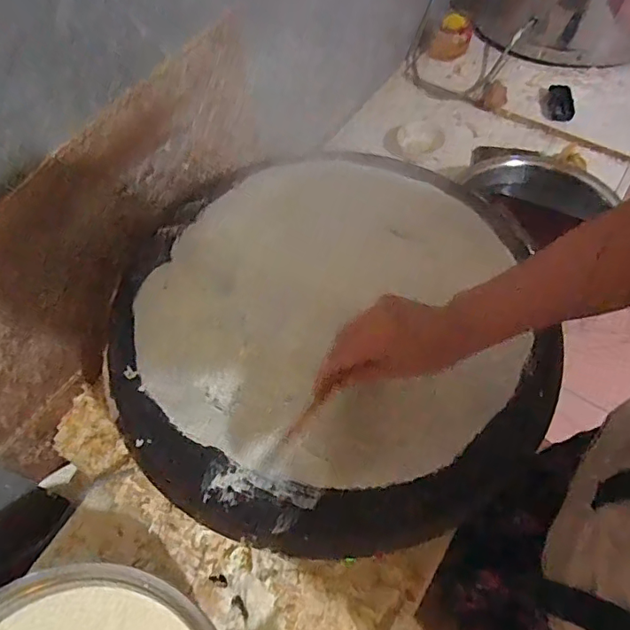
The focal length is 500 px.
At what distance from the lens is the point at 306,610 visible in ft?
2.351

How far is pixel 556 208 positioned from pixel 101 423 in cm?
93.3

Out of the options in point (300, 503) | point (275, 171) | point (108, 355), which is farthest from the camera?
point (275, 171)

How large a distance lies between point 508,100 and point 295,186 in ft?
2.591

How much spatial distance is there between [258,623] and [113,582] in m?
0.214

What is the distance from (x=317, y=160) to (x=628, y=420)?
53.9cm

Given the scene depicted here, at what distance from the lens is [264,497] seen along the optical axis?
51.3 cm

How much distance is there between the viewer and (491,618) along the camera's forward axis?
2.857ft

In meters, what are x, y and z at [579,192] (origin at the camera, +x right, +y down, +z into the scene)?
(0.510, -0.235, 0.947)

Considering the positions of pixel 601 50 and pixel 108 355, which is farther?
pixel 601 50

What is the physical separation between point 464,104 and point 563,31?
289 millimetres

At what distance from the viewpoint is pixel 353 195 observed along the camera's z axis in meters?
0.683

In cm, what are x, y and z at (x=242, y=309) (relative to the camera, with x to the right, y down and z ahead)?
(-8.9, -0.7, 61.7)

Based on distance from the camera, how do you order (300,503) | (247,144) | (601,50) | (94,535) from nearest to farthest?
(300,503) < (94,535) < (247,144) < (601,50)

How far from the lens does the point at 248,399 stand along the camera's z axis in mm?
559

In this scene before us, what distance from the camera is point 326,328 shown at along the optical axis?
596 mm

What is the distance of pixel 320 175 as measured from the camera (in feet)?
2.322

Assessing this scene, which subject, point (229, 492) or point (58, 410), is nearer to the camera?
point (229, 492)

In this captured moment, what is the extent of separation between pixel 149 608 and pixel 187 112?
0.702 meters

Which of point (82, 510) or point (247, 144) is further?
point (247, 144)

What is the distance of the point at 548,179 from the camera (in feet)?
3.131

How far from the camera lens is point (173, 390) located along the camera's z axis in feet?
1.873

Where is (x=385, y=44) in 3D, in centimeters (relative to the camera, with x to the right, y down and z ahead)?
(18.4, -69.9, 128.2)
